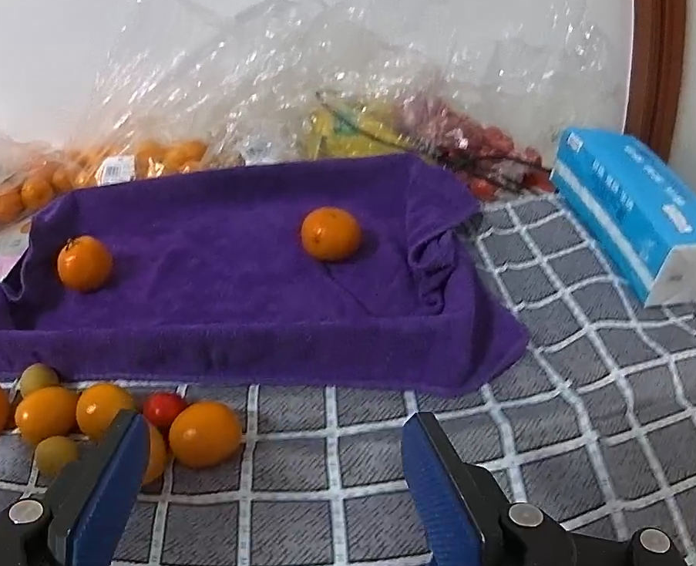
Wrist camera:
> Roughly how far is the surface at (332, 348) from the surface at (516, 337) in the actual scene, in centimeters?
Roughly 10.8 cm in a straight line.
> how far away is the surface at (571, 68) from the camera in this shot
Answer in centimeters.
Approximately 42.0 cm.
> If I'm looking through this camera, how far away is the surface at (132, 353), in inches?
Around 9.9 in.
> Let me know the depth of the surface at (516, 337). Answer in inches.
Estimated at 10.4 in.
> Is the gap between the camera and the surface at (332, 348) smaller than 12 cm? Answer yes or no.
no
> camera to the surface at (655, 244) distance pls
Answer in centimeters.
Somewhere near 26.7 cm.
